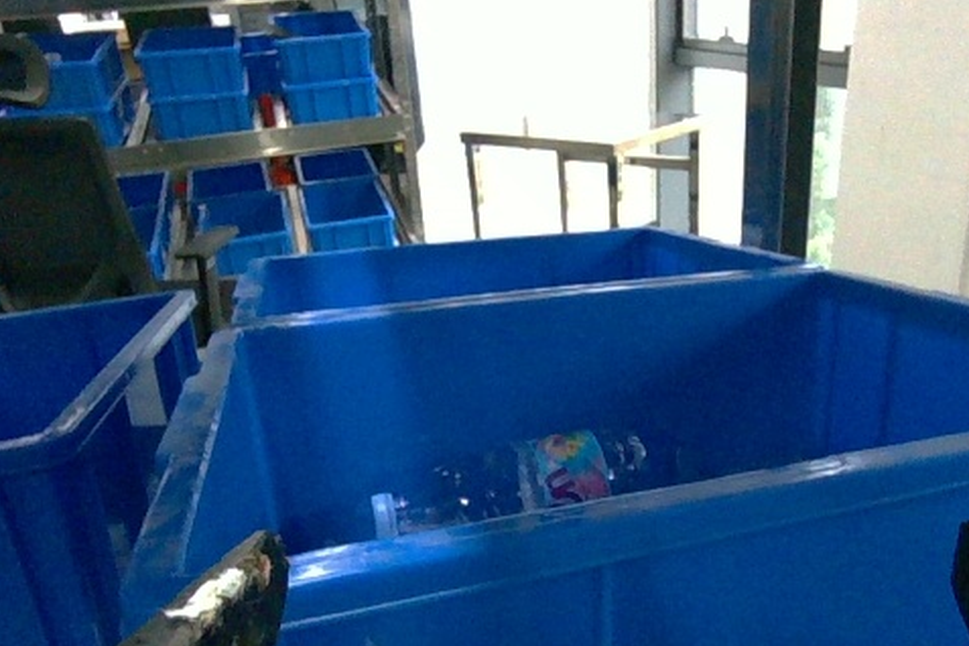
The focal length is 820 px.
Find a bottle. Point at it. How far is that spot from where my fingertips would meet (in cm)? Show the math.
Where the fingertips would meet: pixel (627, 557), depth ≈ 10.0 cm
Bottle: pixel (569, 466), depth ≈ 57.3 cm
Ahead = object depth − fingertip depth = 57.3 − 10.0 = 47.3 cm
Right of the fingertips ≈ 0.1 cm
Down from the fingertips ≈ 4.3 cm
Straight-line distance = √(ahead² + right² + down²) = √(47.3² + 0.1² + 4.3²) = 47.5 cm
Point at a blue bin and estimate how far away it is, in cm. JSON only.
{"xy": [29, 592], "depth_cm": 46.8}
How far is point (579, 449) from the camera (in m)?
0.582
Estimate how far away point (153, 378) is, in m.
0.654
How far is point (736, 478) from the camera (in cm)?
27.9
